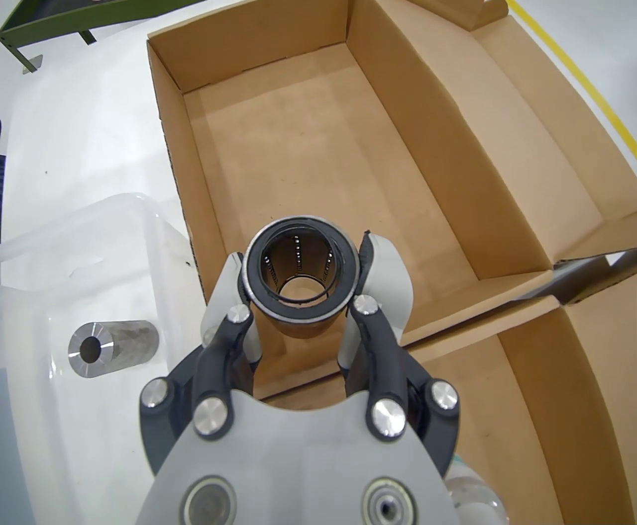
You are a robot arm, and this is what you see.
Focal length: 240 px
(1) Please report the distance between the lens and the spot at column 286, row 158. Measure in inches. Number only.
Solution: 9.2
(2) What is the depth value of the linear bearing at column 303, row 312? Measure in inches. Number only.
Solution: 3.8
(3) Estimate depth: the metal sleeve at column 112, row 348. Measure in inches. Number only.
Solution: 6.1
(4) which is deeper the spot at column 290, row 394 or the spot at column 363, row 184
Solution: spot at column 363, row 184
(5) At what distance from the camera does the spot at column 94, row 331 appear? Measure in inches. Number only.
Solution: 6.2
